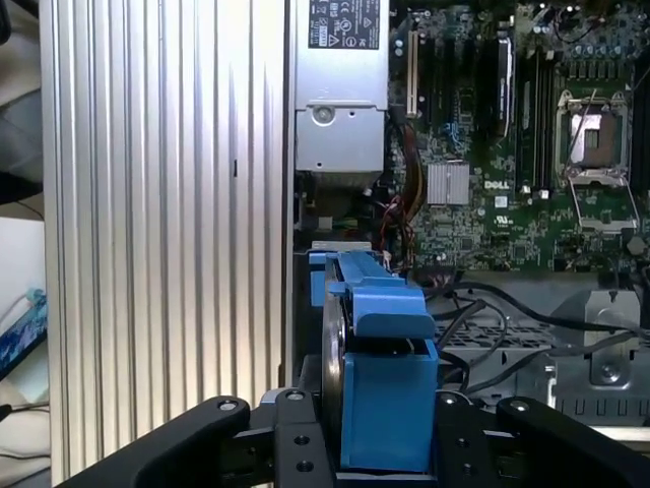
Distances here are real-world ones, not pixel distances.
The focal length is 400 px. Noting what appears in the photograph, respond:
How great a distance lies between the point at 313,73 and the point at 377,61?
0.05 metres

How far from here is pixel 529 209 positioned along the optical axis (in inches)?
17.01

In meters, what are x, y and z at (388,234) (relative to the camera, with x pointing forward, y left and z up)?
(0.390, -0.062, 0.015)

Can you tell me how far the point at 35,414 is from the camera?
1.733 ft

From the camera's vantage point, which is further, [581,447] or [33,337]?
[33,337]

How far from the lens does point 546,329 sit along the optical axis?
42.4cm

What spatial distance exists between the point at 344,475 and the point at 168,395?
41.7 cm

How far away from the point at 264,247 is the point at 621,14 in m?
0.46

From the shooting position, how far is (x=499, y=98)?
0.36 metres

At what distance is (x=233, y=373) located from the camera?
454 mm

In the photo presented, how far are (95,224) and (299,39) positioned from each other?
1.045ft

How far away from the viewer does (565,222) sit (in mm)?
434

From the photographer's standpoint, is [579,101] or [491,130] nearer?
[491,130]

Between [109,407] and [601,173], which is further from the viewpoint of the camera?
[109,407]

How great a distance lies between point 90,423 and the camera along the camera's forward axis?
0.45 metres

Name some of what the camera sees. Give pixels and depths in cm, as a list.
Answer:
- motherboard (478, 219): 43.2 cm

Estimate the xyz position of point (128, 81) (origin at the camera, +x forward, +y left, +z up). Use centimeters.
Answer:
(44.6, 21.9, 18.7)

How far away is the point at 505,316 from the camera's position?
1.461 ft
